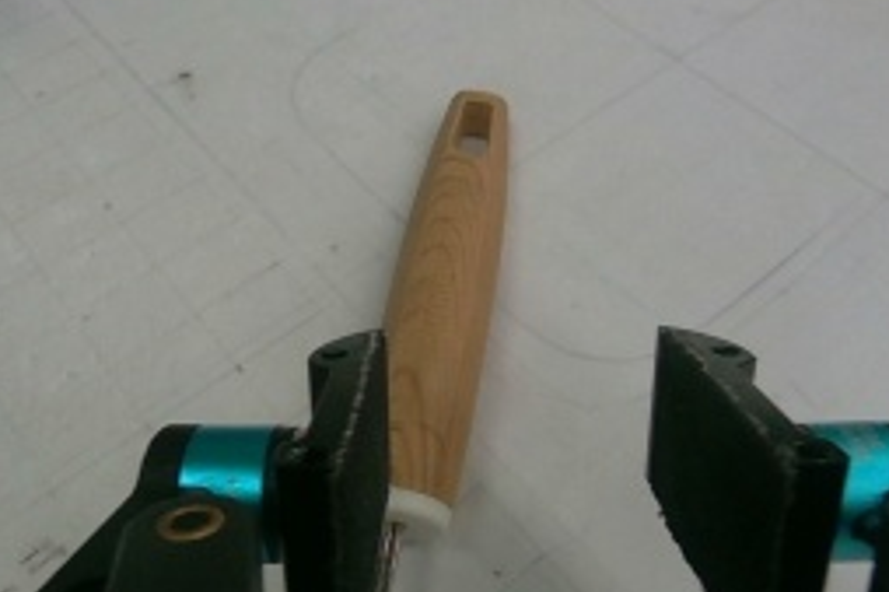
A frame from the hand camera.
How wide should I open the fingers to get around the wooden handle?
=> 0.021 m
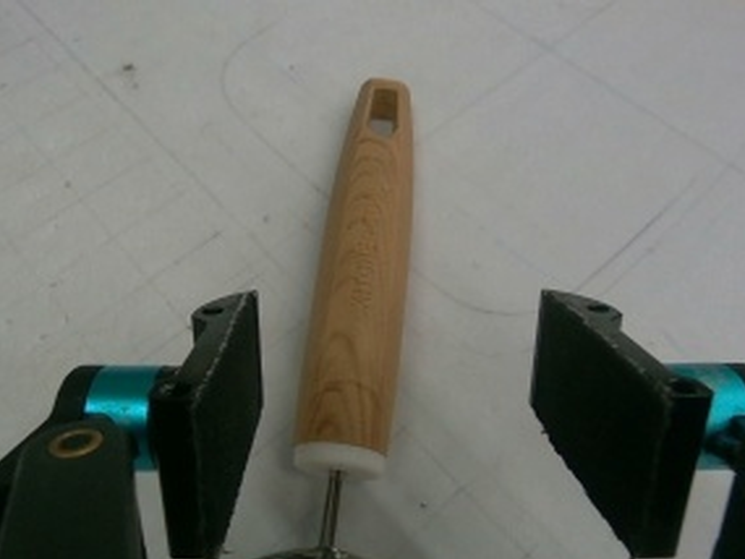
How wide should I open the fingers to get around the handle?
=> 0.021 m
